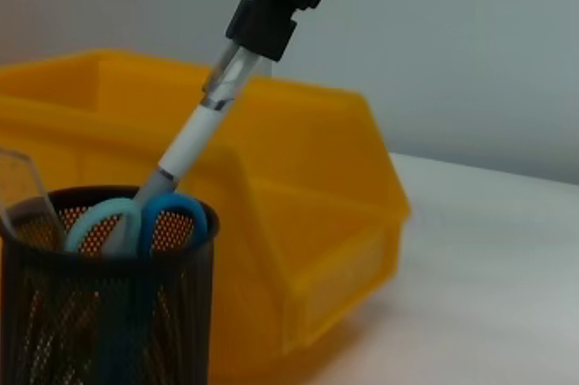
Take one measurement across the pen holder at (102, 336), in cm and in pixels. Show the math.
True size ≈ 7.8 cm
Opposite edges: (1, 332), (208, 340)
Size in pixels = √((208 - 1)² + (340 - 332)²) = 207 px
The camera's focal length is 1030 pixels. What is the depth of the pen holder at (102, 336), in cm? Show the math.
Depth = focal length · true size / size in pixels = 1030 · 7.8 / 207 = 38.8 cm
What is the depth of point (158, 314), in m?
0.379
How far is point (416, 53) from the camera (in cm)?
94.3
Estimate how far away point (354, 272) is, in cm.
52.0
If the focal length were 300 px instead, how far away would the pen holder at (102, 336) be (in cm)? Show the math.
Depth = focal length · true size / size in pixels = 300 · 7.8 / 207 = 11.3 cm
